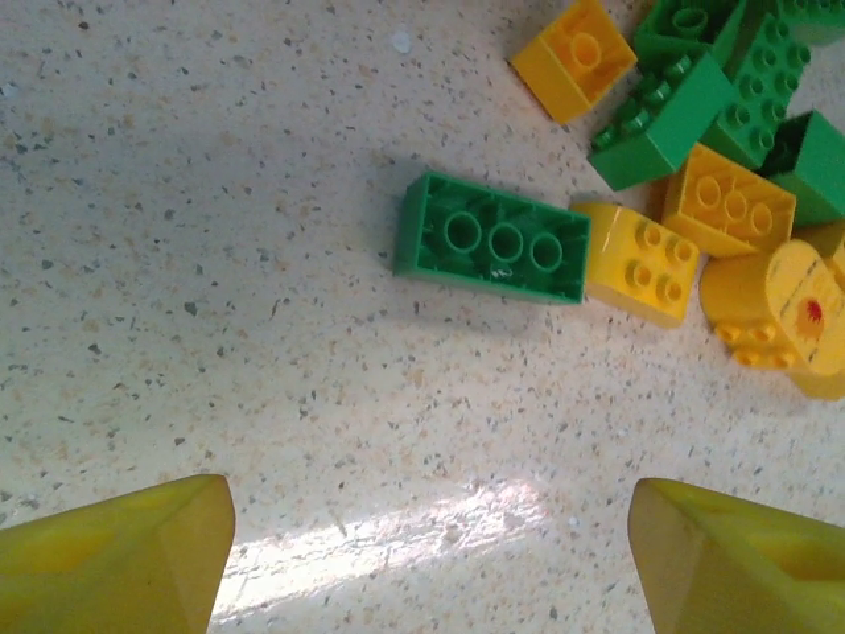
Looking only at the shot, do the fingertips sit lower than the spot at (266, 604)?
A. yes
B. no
B
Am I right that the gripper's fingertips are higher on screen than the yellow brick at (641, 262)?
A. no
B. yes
A
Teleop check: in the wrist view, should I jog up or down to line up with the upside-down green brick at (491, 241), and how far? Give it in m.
Up by 0.016 metres
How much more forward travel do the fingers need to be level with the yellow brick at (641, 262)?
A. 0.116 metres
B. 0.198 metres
A
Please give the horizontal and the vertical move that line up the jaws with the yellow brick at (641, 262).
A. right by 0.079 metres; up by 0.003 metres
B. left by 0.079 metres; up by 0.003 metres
A
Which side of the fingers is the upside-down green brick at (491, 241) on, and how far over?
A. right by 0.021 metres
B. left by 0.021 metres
A
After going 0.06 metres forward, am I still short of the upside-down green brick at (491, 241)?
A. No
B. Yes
B
